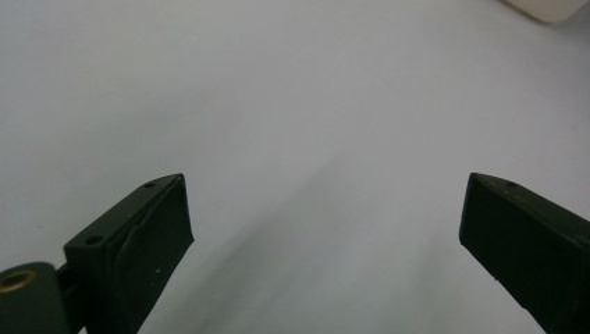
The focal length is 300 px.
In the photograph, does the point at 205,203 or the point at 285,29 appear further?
the point at 285,29

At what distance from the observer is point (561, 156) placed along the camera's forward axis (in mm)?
202

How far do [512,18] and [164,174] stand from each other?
0.33m

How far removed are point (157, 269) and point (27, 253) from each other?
9.3cm

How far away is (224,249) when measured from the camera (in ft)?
0.45

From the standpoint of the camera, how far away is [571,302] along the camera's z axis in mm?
61

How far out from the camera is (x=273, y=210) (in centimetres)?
15.1

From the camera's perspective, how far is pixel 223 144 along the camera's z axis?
165mm

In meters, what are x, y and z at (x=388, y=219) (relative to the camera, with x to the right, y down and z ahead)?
(0.049, 0.027, 0.159)

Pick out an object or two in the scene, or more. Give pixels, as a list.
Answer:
- tray (546, 6)

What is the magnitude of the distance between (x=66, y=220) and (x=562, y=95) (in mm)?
336

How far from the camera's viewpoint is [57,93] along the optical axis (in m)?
0.16

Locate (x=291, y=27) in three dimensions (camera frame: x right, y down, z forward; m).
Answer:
(-0.003, -0.102, 0.220)

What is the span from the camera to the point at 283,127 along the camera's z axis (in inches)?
6.95

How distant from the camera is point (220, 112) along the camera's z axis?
0.574 feet

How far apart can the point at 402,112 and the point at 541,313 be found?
0.15 m

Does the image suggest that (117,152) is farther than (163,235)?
Yes

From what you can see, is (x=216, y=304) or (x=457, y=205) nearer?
(x=216, y=304)
